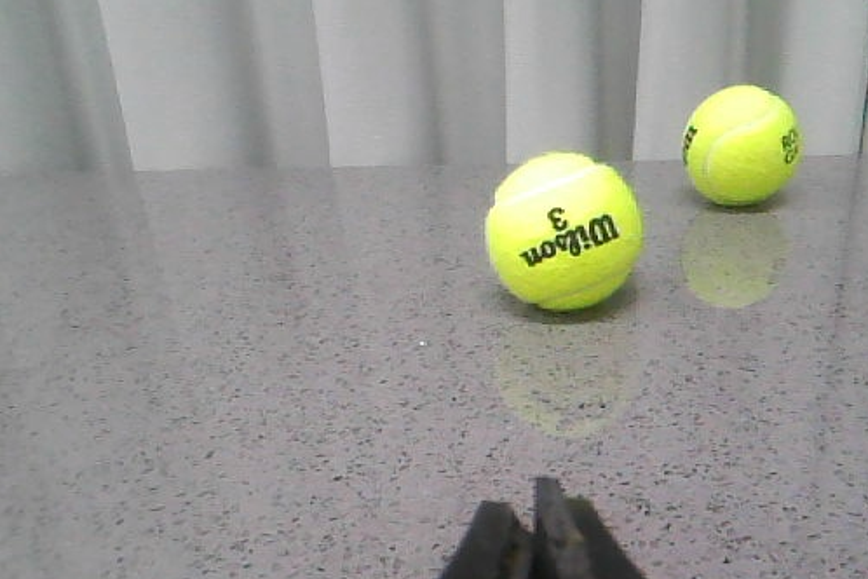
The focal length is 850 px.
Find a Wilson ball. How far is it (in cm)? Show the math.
Location: (565, 231)
Edge pixels: (539, 305), (588, 158)
Size in the image = √((588 − 539)² + (305 − 158)²) = 155 px
Actual size ≈ 6.7 cm
Depth = focal length × actual size ÷ size in the image = 850 × 6.7 ÷ 155 = 36.7 cm
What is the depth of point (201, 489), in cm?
27.8
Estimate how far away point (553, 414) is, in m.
0.309
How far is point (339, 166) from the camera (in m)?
0.674
